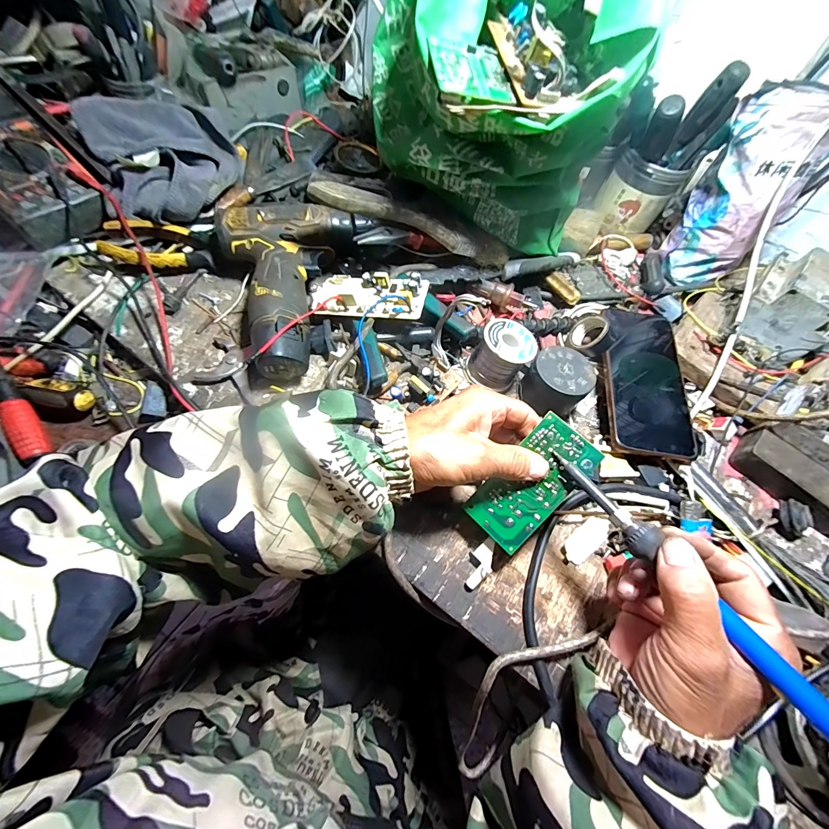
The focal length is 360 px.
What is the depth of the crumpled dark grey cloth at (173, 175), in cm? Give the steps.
Opposite edges: (86, 148), (236, 149)
Real size across the view ≈ 16.5 cm
Size in the image = √((236 - 86)² + (149 - 148)²) = 150 px
Distance from the camera = focal length · real size / size in the image = 360 · 16.5 / 150 = 39.6 cm
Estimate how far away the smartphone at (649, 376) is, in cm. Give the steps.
Opposite edges: (624, 310), (657, 457)
Real size across the view ≈ 14.7 cm
Size in the image = √((657 - 624)² + (457 - 310)²) = 151 px
Distance from the camera = focal length · real size / size in the image = 360 · 14.7 / 151 = 35.0 cm
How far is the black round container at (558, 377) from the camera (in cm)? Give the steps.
Opposite edges: (580, 353), (533, 409)
Real size across the view ≈ 7.3 cm
Size in the image = √((580 - 533)² + (409 - 353)²) = 73 px
Distance from the camera = focal length · real size / size in the image = 360 · 7.3 / 73 = 36.0 cm
